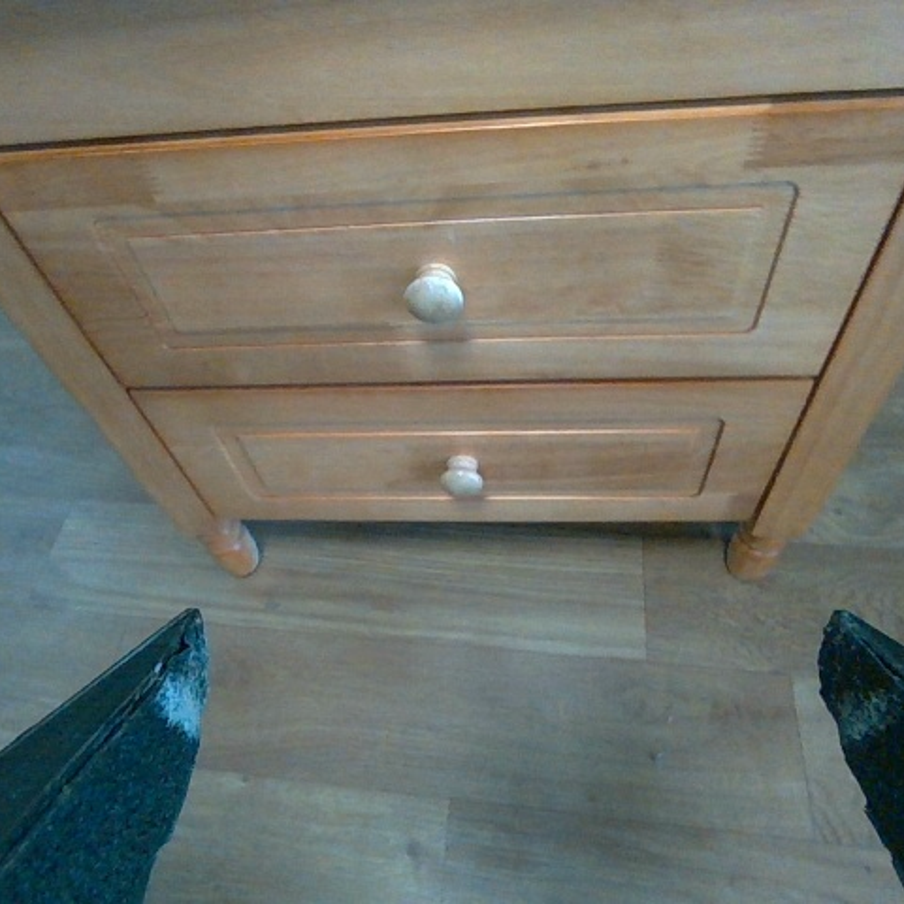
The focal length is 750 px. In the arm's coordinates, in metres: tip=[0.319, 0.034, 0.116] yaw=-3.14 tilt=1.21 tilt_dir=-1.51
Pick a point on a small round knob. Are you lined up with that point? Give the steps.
Small round knob: at (434, 292)
Where the gripper would land if lowered straight down: below the image
Gap right in the image ≈ -0.027 m
Gap up in the image ≈ 0.211 m
Image right, in the arm's axes = (cos(yaw), sin(yaw)) = (cos(-3.14), sin(-3.14)) = (-1.000, -0.002)
Image up, in the arm's axes = (-sin(yaw), cos(yaw)) = (0.002, -1.000)
Move = gap right × image right + gap up × image up = -0.027 × (-1.000, -0.002) + 0.211 × (0.002, -1.000) = (0.027, -0.211) m
Goal = tip + move = (0.319, 0.034) + (0.027, -0.211) = (0.346, -0.177) m
Distance to move = √(0.027² + (-0.211)²) = 0.213 m
Lined up (within 0.02 m)? 0.213 ≥ 0.02, so no
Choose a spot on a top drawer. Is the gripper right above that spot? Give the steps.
Top drawer: at (8, 70)
Where the gripper would land if lowered straight down: below the image
Gap right in the image ≈ -0.171 m
Gap up in the image ≈ 0.235 m
Image right, in the arm's axes = (cos(yaw), sin(yaw)) = (cos(-3.14), sin(-3.14)) = (-1.000, -0.002)
Image up, in the arm's axes = (-sin(yaw), cos(yaw)) = (0.002, -1.000)
Move = gap right × image right + gap up × image up = -0.171 × (-1.000, -0.002) + 0.235 × (0.002, -1.000) = (0.171, -0.235) m
Goal = tip + move = (0.319, 0.034) + (0.171, -0.235) = (0.490, -0.201) m
Distance to move = √(0.171² + (-0.235)²) = 0.291 m
Lined up (within 0.02 m)? 0.291 ≥ 0.02, so no
